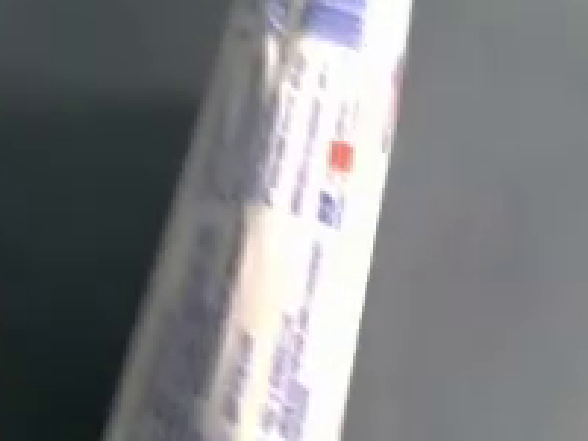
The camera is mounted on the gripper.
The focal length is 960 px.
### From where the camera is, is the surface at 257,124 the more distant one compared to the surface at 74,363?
no

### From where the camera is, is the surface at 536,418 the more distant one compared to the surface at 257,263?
yes

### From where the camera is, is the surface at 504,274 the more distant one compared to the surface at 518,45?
no

